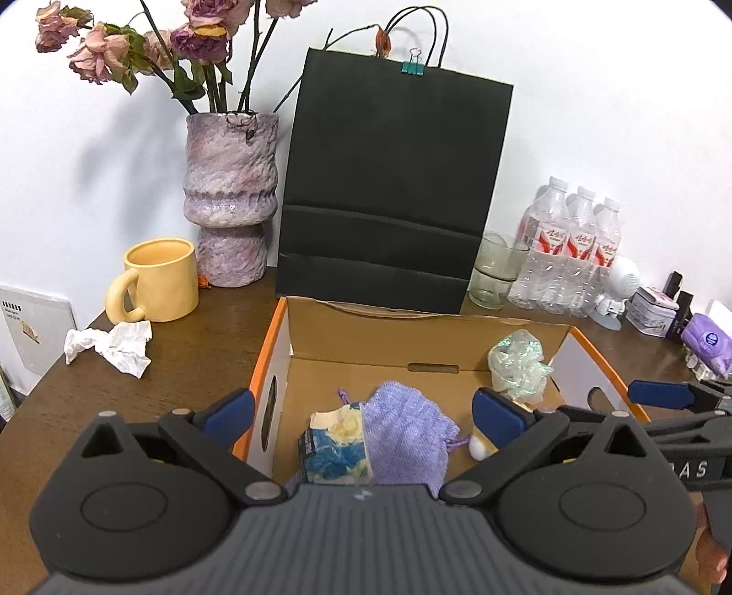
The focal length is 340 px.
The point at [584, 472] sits 2.2 in from the camera.
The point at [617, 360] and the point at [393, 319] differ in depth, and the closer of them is the point at [393, 319].
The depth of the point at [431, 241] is 16.6 in.
